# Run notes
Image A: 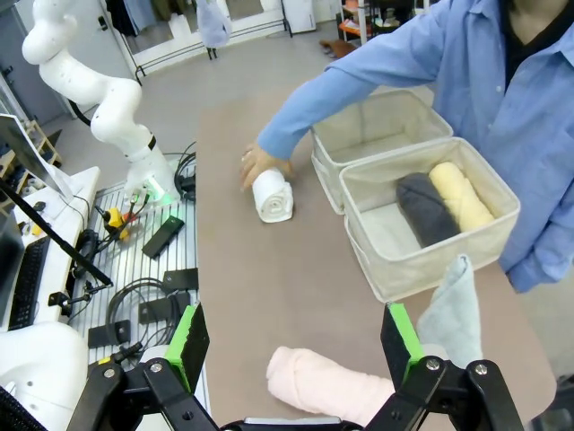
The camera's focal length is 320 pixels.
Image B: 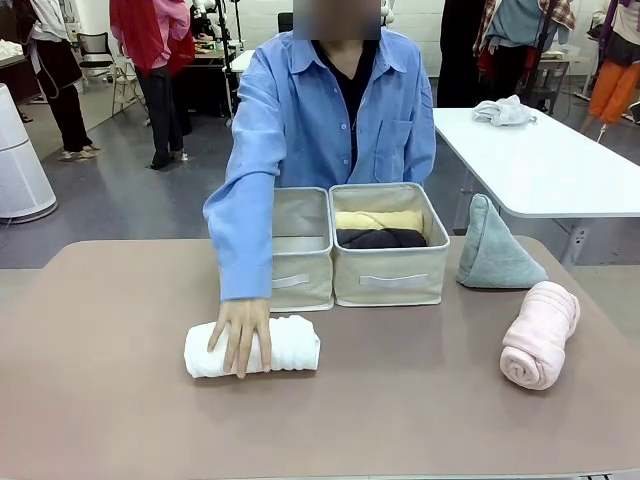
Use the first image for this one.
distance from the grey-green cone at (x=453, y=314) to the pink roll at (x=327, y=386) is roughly 20.1 cm
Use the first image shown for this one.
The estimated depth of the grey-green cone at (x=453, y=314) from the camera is 38.7 cm.
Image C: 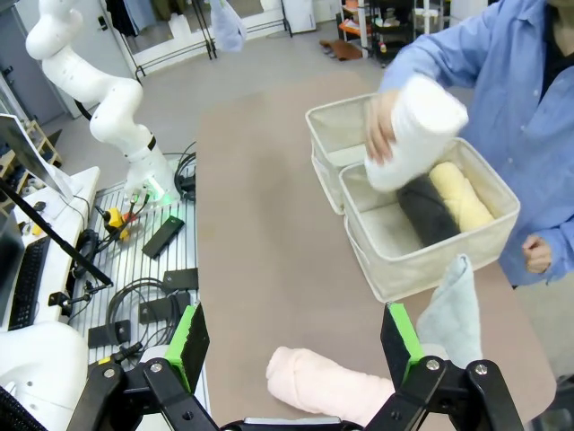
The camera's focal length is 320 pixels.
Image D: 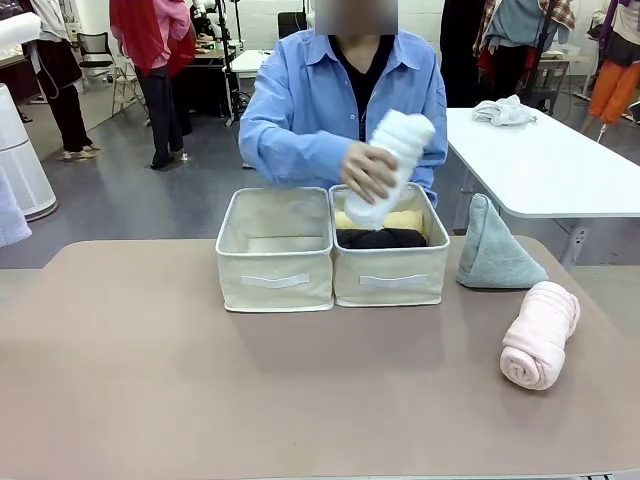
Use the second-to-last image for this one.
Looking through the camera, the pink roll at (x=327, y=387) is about 42.2 cm away.
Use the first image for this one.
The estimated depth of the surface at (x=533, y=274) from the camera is 51.2 cm.
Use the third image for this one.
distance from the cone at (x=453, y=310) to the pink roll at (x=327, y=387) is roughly 20.4 cm
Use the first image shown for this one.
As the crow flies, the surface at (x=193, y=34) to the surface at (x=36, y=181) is 263.8 cm.
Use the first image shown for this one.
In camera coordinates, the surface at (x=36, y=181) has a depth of 255.9 cm.
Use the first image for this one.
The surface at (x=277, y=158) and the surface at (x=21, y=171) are 310.2 cm apart.
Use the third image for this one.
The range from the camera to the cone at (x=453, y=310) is 38.5 cm.
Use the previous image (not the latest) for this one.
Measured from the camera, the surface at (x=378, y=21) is 258.1 cm away.
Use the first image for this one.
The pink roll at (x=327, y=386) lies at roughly 42.3 cm from the camera.
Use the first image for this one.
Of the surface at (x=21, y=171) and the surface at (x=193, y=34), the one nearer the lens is the surface at (x=21, y=171).
